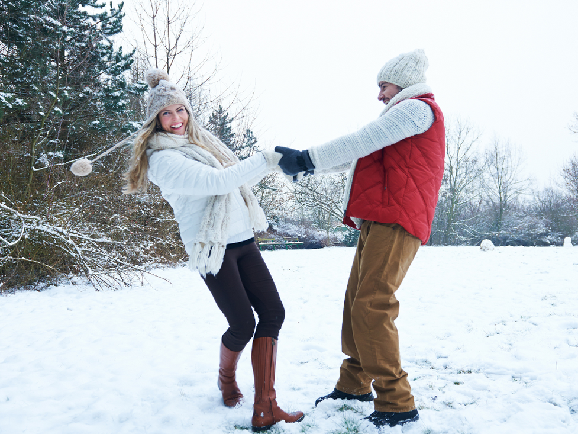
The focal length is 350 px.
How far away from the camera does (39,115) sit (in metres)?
7.56

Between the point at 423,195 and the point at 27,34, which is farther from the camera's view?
the point at 27,34

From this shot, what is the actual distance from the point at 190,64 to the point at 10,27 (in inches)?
153

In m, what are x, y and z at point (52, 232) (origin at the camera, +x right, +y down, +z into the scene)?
(-3.57, 0.24, 5.44)

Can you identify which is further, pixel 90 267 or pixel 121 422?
pixel 90 267

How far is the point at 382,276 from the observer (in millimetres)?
1795

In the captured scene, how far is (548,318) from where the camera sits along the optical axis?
3.64m

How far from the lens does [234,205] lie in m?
2.06

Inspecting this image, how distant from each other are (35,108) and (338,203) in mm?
13029

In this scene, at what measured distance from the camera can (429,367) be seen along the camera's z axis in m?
2.68

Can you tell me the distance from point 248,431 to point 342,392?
1.96 ft

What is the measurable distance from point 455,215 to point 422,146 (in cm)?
2776

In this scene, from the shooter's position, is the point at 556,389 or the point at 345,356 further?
the point at 345,356

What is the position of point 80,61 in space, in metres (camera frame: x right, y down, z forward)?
(-4.86, -3.63, 8.39)

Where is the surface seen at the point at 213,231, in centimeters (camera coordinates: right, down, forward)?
(-41, 8, 191)

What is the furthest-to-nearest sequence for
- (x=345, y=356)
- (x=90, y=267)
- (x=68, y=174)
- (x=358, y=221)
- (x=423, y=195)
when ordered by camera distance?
1. (x=68, y=174)
2. (x=90, y=267)
3. (x=345, y=356)
4. (x=358, y=221)
5. (x=423, y=195)

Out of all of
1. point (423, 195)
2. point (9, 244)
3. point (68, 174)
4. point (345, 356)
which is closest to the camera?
point (423, 195)

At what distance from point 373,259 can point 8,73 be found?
9.44m

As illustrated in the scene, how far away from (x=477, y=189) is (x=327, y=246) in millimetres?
14585

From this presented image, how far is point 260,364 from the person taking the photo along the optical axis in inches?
75.2

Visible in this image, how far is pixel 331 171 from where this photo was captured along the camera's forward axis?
6.66ft

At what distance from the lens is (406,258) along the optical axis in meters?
1.83

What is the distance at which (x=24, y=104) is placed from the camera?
22.5ft
